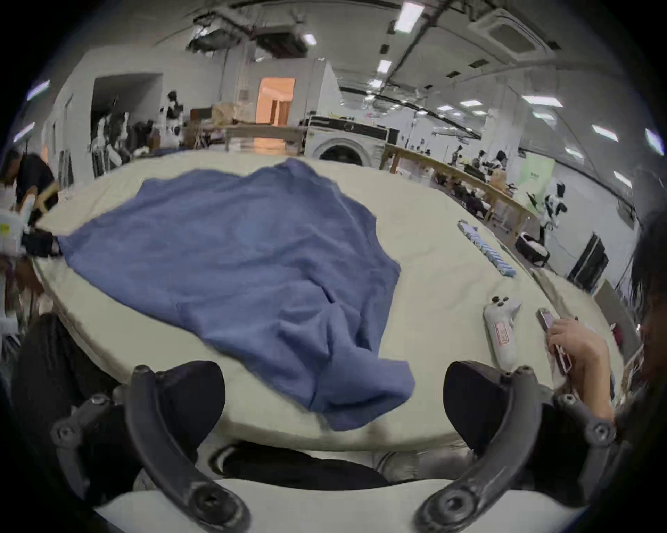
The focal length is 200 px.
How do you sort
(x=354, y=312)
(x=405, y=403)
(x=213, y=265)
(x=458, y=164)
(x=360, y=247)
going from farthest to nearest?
(x=458, y=164), (x=360, y=247), (x=213, y=265), (x=354, y=312), (x=405, y=403)

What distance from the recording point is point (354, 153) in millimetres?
1327

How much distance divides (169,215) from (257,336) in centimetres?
30.6

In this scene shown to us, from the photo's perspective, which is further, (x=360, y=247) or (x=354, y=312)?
(x=360, y=247)

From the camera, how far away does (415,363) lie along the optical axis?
0.553 feet

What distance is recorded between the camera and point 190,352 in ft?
0.440

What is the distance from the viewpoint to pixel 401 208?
0.525 meters

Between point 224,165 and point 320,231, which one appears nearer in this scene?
point 320,231

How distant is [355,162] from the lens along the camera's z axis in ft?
4.554

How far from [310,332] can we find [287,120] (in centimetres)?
676.5

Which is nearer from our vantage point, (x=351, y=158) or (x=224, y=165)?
(x=224, y=165)

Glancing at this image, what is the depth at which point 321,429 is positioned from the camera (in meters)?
0.113

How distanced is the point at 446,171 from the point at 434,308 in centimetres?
151.9

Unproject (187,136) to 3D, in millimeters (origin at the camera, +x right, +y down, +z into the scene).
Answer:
(-3274, -2906, 2964)

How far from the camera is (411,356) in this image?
0.175m

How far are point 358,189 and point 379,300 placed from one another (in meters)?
0.466

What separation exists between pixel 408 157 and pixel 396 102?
7.309 meters

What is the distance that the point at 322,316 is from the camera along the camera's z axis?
172 millimetres

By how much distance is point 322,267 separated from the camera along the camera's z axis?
23.3cm

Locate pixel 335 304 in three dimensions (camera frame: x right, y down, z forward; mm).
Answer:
(2, 37, 189)

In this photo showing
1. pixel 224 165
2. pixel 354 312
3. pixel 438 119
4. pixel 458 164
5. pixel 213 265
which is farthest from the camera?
pixel 438 119

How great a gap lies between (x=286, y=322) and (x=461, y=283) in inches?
11.53

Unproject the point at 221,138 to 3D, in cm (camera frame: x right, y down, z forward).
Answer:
(-219.9, -251.7, 292.3)
